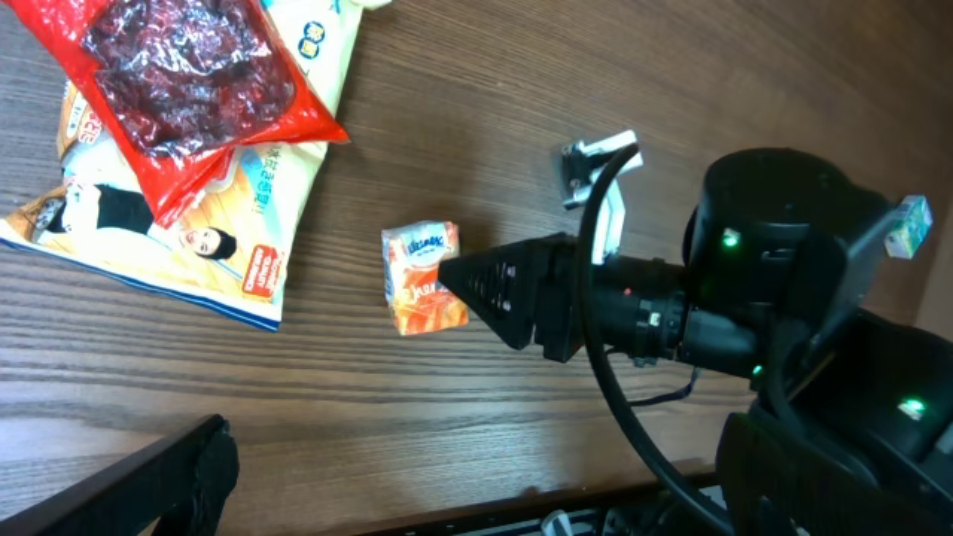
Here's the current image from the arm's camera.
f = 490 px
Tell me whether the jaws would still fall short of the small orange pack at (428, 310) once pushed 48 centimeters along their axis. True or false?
false
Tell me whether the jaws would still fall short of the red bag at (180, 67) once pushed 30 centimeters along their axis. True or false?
false
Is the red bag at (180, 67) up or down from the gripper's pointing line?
up
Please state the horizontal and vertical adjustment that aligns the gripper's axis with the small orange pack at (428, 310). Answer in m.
left by 0.032 meters, down by 0.100 meters
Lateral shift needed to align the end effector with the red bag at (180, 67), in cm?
left by 13.6 centimeters
